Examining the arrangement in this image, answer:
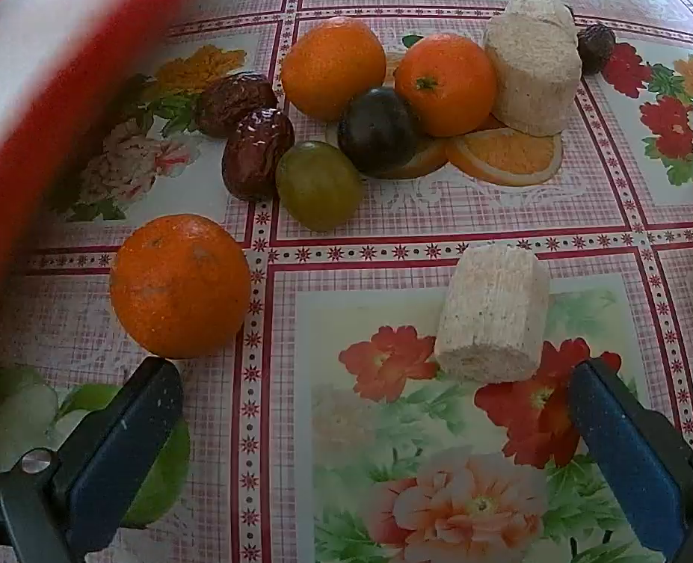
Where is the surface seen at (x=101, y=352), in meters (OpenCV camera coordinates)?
(-0.072, 0.022, 0.122)

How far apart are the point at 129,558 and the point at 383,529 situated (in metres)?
0.07

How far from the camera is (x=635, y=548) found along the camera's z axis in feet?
0.29

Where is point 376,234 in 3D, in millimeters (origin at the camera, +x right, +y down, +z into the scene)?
(9, -14, 134)

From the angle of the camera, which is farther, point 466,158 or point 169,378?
point 466,158

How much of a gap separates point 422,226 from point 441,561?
93 millimetres

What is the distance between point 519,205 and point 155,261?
0.348 feet

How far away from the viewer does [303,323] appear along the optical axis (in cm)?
12.3

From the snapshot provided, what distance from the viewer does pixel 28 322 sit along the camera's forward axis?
12.6cm

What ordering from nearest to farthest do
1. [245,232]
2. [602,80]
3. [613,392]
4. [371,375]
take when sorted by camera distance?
[613,392] < [371,375] < [245,232] < [602,80]

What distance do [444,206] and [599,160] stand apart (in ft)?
0.21

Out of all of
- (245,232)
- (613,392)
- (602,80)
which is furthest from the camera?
(602,80)

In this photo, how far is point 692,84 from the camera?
158 mm

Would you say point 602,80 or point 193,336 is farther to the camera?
point 602,80

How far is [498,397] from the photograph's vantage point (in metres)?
0.11

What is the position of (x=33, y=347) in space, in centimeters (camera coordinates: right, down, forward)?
(-10.0, 2.4, 12.3)

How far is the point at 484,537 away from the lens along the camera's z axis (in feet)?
0.32

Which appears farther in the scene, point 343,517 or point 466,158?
point 466,158

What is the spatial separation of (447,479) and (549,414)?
31 millimetres

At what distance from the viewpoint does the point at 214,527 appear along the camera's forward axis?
0.330 ft

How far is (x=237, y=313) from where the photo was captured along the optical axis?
0.365 ft

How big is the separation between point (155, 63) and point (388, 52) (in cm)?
10.3

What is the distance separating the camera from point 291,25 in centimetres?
18.1
